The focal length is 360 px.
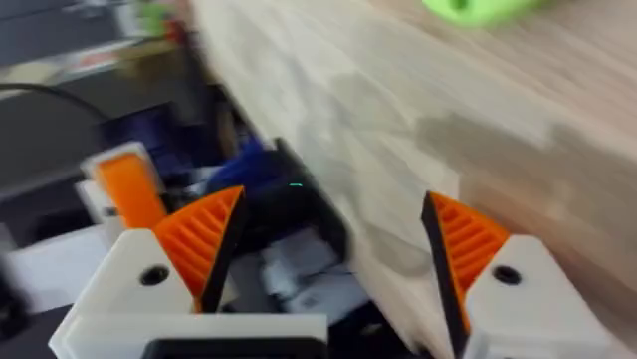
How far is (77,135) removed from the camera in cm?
287.6

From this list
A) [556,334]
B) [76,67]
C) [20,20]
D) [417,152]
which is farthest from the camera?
[20,20]

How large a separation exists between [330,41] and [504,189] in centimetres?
17.5

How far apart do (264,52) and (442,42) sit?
1.015ft

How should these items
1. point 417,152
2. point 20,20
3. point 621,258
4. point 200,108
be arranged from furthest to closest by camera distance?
point 20,20
point 200,108
point 417,152
point 621,258

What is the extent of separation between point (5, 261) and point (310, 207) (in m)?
0.294

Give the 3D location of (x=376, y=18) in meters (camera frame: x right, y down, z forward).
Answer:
(0.033, -0.096, 0.225)

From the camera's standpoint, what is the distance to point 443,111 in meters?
0.202

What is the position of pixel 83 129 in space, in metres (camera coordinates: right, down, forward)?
(-1.899, -0.359, 2.881)

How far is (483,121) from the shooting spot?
0.179m

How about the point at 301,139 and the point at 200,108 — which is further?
the point at 200,108

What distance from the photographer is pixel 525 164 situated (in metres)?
0.167

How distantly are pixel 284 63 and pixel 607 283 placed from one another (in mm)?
340

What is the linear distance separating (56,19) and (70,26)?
143 millimetres

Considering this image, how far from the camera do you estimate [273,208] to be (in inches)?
17.76

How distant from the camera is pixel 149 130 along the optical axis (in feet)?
6.654

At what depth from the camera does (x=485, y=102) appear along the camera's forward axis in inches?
6.83

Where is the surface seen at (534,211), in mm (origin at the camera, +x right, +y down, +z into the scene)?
(101, 18, 172)

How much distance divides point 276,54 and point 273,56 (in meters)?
0.011

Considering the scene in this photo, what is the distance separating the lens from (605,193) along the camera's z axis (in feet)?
0.457

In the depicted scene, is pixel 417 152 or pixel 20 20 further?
pixel 20 20

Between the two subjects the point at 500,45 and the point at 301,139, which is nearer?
the point at 500,45

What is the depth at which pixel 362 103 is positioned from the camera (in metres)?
0.278
